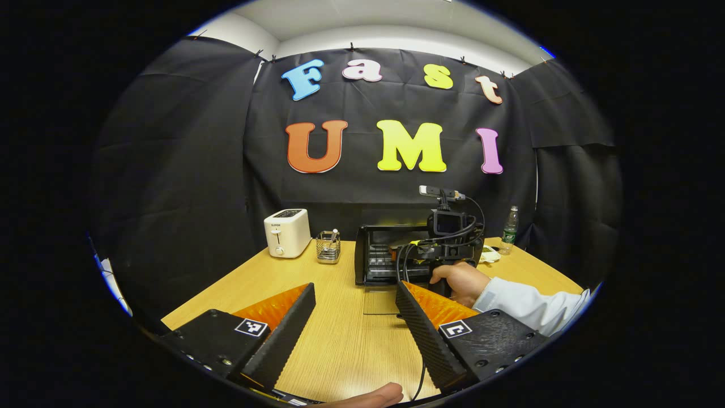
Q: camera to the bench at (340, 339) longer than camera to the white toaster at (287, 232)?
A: no
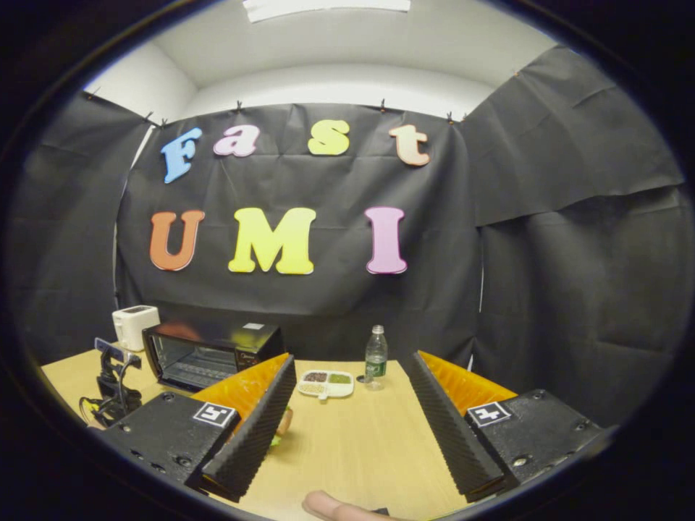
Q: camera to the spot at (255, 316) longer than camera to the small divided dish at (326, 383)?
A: yes
